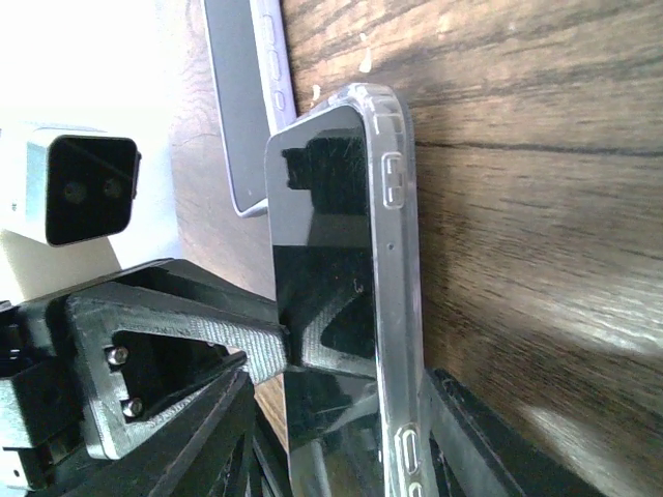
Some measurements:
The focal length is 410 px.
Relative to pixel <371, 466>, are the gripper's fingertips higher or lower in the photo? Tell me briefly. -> In the photo, the gripper's fingertips appear higher than pixel <371, 466>.
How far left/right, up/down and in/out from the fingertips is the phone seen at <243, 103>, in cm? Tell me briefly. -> 4.2 centimeters to the left, 5.4 centimeters up and 12.1 centimeters forward.
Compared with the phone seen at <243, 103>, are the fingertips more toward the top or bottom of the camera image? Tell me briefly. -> The fingertips are nearer the bottom of the camera image than the phone seen at <243, 103>.
